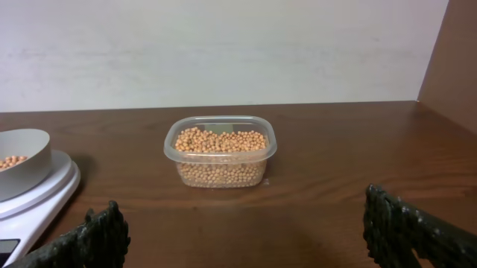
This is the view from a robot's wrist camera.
Is the scale at (28, 211) on the gripper's right or left side?
Left
Compute the distance along the gripper's forward axis from the finger tips to the bowl at (24, 142).
24.9 cm
Still short of the scale at (28, 211) after the jaws advance 9.4 cm straight ahead?
Yes
Which way must you shift to be aligned with the bowl at (24, 142): left or right?
Left
